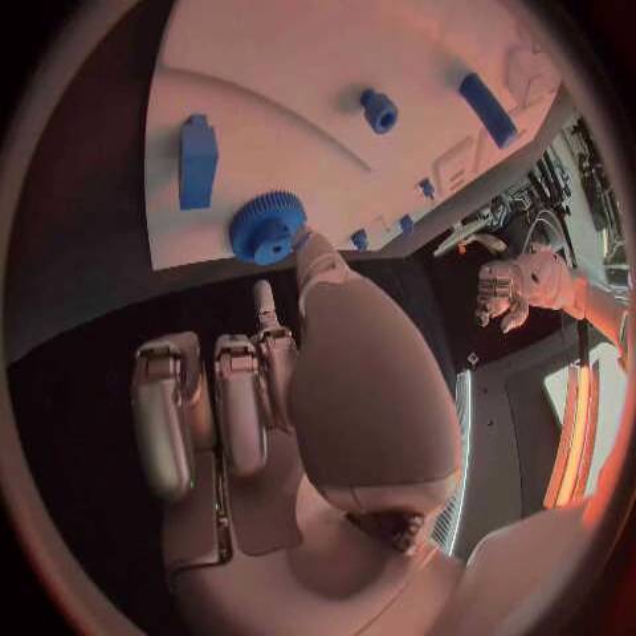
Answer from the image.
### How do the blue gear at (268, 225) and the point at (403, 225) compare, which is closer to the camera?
the blue gear at (268, 225)

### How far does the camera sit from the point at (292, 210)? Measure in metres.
0.114 metres

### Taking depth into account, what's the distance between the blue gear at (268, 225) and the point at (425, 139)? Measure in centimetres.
13.8 centimetres

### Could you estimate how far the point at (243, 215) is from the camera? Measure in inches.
4.1 inches

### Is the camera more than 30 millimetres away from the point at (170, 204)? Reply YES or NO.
YES

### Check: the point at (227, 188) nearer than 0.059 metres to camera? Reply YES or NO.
NO

